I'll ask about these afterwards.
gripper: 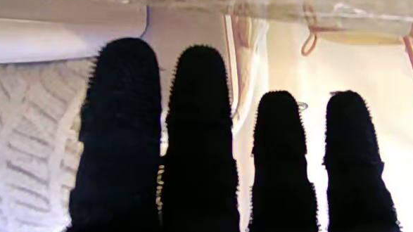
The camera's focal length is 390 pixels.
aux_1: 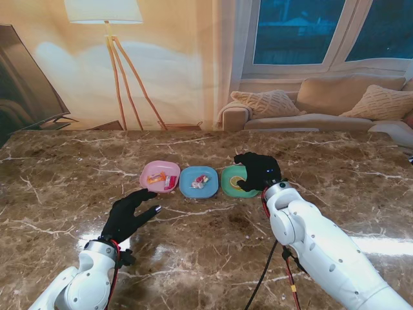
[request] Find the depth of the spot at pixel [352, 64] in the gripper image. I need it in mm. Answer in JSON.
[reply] {"value_mm": 528}
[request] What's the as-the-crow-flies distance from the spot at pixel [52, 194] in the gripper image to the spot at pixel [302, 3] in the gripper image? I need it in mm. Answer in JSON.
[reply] {"value_mm": 278}
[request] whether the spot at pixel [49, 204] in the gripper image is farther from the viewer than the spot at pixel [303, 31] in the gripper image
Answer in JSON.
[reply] {"value": false}
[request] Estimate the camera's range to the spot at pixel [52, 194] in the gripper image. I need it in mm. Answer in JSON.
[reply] {"value_mm": 347}
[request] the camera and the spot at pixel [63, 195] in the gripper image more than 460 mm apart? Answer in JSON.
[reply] {"value": false}
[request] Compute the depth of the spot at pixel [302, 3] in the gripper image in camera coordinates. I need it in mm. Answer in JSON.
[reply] {"value_mm": 350}
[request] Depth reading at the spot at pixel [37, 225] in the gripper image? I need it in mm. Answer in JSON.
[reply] {"value_mm": 343}
